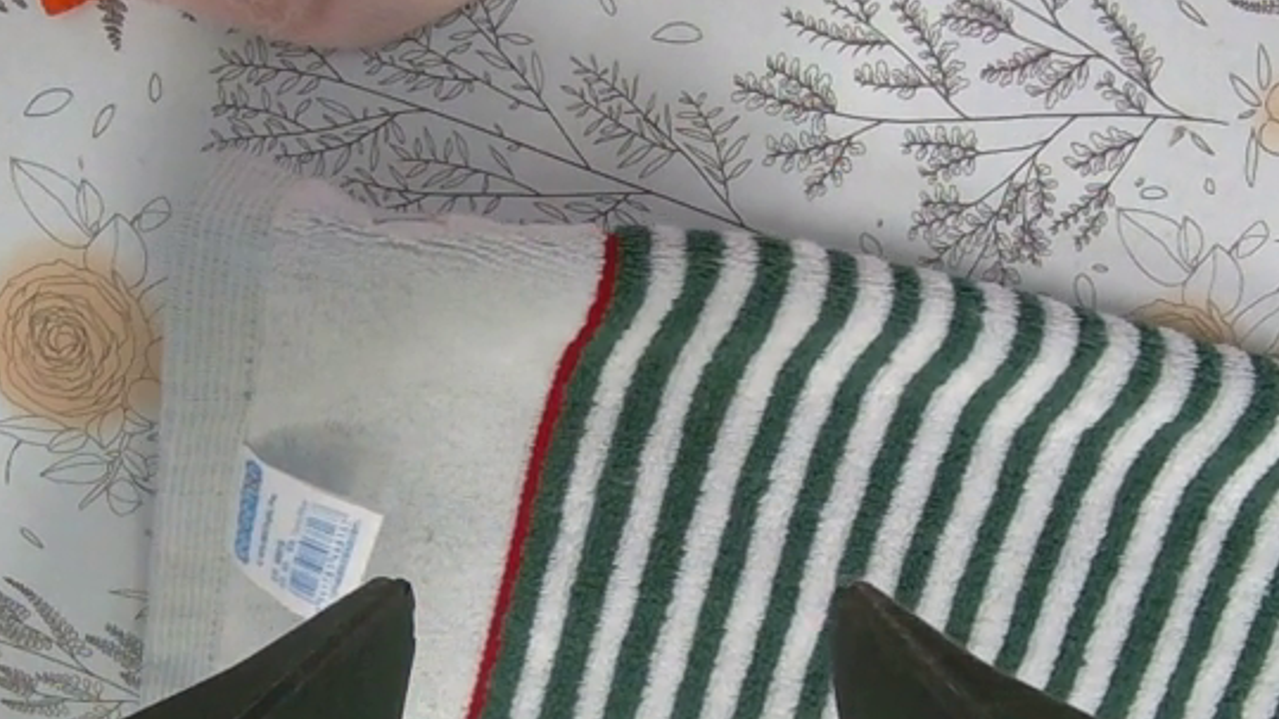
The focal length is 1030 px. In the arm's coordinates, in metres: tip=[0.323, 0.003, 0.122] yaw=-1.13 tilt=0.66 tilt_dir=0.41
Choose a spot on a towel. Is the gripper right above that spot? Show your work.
Towel: pixel (665, 425)
Going straight down, the gripper lands at: (616, 455)
Error right in the picture ≈ 0.012 m
Error up in the picture ≈ 0.007 m
Picture right, in the arm's axes = (cos(yaw), sin(yaw)) = (cos(-1.13), sin(-1.13)) = (0.427, -0.904)
Picture up, in the arm's axes = (-sin(yaw), cos(yaw)) = (0.904, 0.427)
Move = error right × picture right + error up × picture up = 0.012 × (0.427, -0.904) + 0.007 × (0.904, 0.427) = (0.011, -0.008) m
Target = tip + move = (0.323, 0.003) + (0.011, -0.008) = (0.334, -0.005) m
Length of the move = √(0.011² + (-0.008)²) = 0.014 m
Lined up (within 0.02 m)? 0.014 < 0.02, so yes
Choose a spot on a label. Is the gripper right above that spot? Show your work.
Label: pixel (309, 530)
Going straight down, the gripper lands at: (616, 455)
Error right in the picture ≈ -0.080 m
Error up in the picture ≈ -0.021 m
Picture right, in the arm's axes = (cos(yaw), sin(yaw)) = (cos(-1.13), sin(-1.13)) = (0.427, -0.904)
Picture up, in the arm's axes = (-sin(yaw), cos(yaw)) = (0.904, 0.427)
Move = error right × picture right + error up × picture up = -0.080 × (0.427, -0.904) + (-0.021) × (0.904, 0.427) = (-0.053, 0.063) m
Target = tip + move = (0.323, 0.003) + (-0.053, 0.063) = (0.270, 0.066) m
Length of the move = √((-0.053)² + 0.063²) = 0.082 m
Lined up (within 0.02 m)? 0.082 ≥ 0.02, so no
